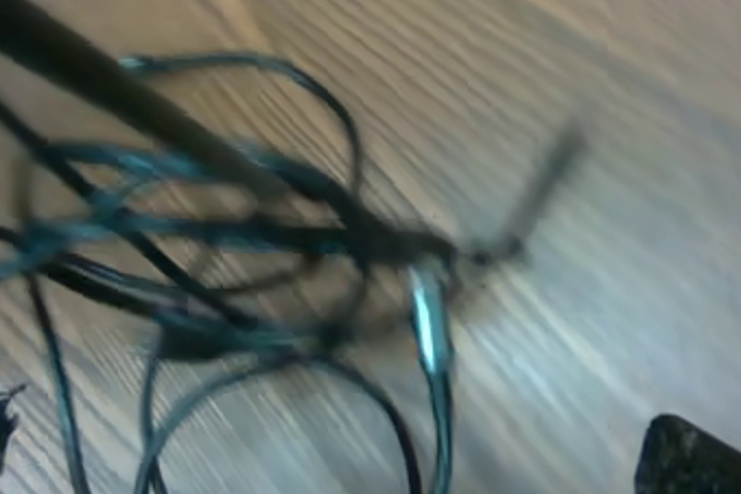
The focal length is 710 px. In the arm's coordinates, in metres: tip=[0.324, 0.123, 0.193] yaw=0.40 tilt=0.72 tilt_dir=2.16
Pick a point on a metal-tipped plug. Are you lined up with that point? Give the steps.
Metal-tipped plug: at (427, 272)
Where the gripper would land if lowered vertically: (405, 410)
Offset right in the image ≈ 0.011 m
Offset up in the image ≈ 0.056 m
Image right, in the arm's axes = (cos(yaw), sin(yaw)) = (cos(0.40), sin(0.40)) = (0.921, 0.389)
Image up, in the arm's axes = (-sin(yaw), cos(yaw)) = (-0.389, 0.921)
Move = offset right × image right + offset up × image up = 0.011 × (0.921, 0.389) + 0.056 × (-0.389, 0.921) = (-0.012, 0.056) m
Goal = tip + move = (0.324, 0.123) + (-0.012, 0.056) = (0.312, 0.179) m
Length of the move = √((-0.012)² + 0.056²) = 0.057 m
Lined up (within 0.02 m)? 0.057 ≥ 0.02, so no
